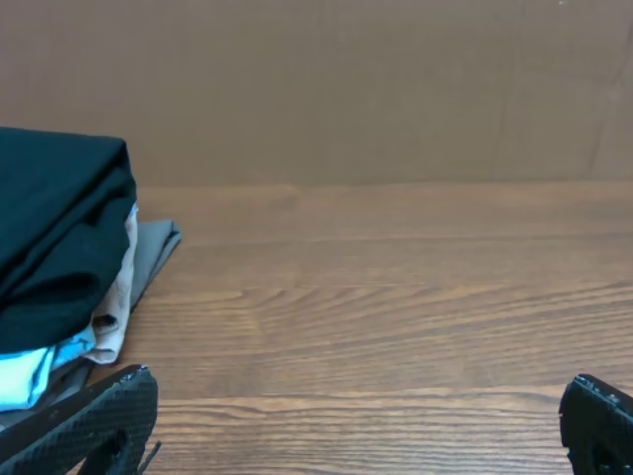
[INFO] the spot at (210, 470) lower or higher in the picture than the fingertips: lower
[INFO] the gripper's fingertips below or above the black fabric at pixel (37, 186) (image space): below
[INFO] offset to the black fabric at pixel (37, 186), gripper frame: left: 9.4 in, then down: 1.2 in, then forward: 8.9 in
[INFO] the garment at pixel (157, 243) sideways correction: left: 8.0 in
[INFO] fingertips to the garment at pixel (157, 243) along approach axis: 12.1 in
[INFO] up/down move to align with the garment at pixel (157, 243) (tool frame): down: 4.7 in
